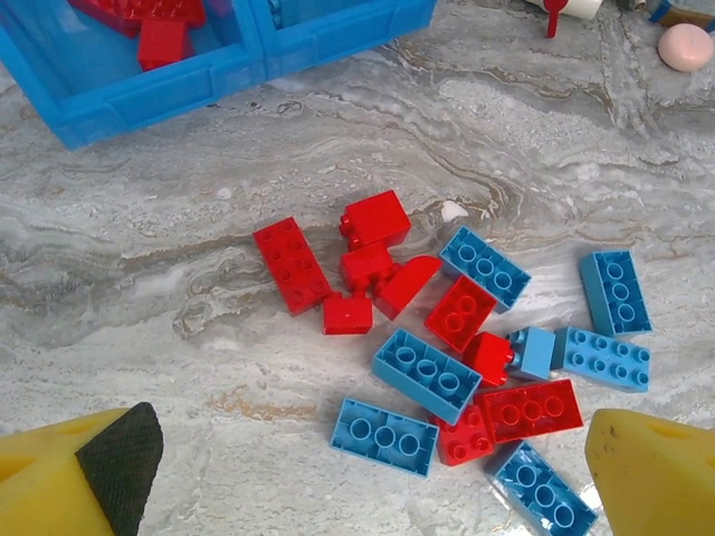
Which of the red lego at (288,257) or the bright red rectangular plastic brick at (532,410) sits with a smaller gap to the image's lower border?
=> The bright red rectangular plastic brick.
Starting your eye at the red lego at (288,257) in the image and moving it to the bright red rectangular plastic brick at (532,410), does your gaze move left or right?
=> Right.
With col = 1 - int(2 * x / width), which index would the bright blue rectangular plastic bin at (78,69) get, column 0 or column 1?
=> Column 1.
Would shifting the bright red rectangular plastic brick at (532,410) a little to the right in the picture bring it closer to the red lego at (288,257) there?
=> No.
